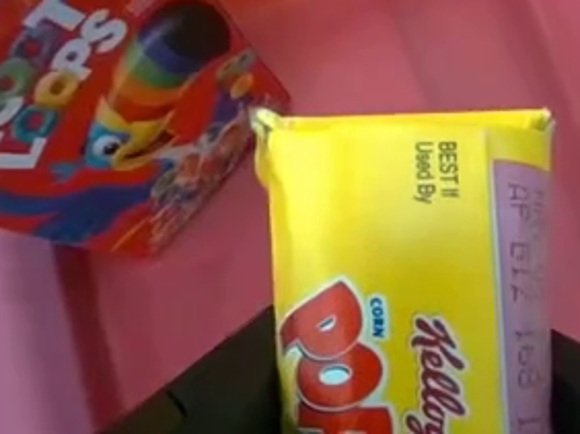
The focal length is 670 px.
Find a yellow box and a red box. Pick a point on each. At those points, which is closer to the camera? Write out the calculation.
Yellow box: pixel (408, 194), depth ≈ 7.8 cm
Red box: pixel (11, 77), depth ≈ 12.1 cm
Depths: 7.8 < 12.1
Answer: yellow box
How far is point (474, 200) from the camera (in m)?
0.077
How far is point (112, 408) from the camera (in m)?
0.211
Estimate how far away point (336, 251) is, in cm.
7.8
